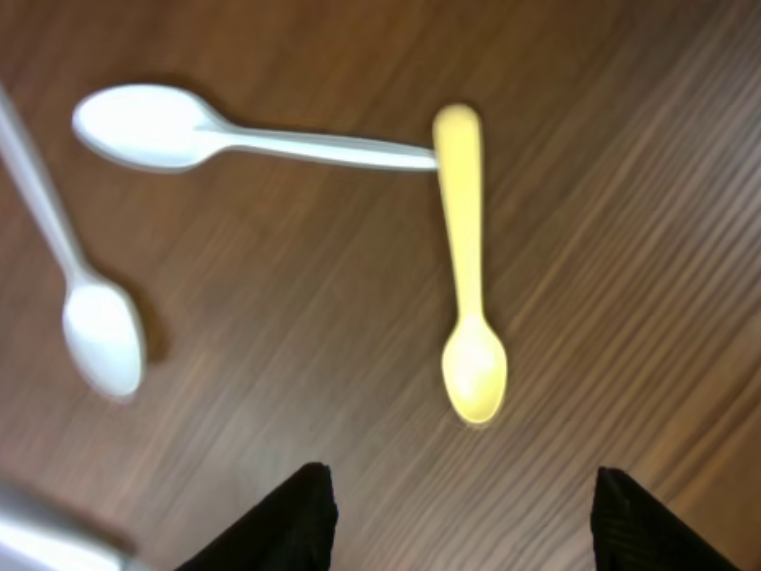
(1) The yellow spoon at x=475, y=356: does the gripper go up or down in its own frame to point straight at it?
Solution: Down.
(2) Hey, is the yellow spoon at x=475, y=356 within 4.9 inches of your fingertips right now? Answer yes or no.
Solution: No.
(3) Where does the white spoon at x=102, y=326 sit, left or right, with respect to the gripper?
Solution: Left.
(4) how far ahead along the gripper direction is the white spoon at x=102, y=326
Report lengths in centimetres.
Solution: 16.7 centimetres.
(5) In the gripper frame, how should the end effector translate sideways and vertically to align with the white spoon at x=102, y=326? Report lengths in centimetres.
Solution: Left 18.6 centimetres and down 5.7 centimetres.
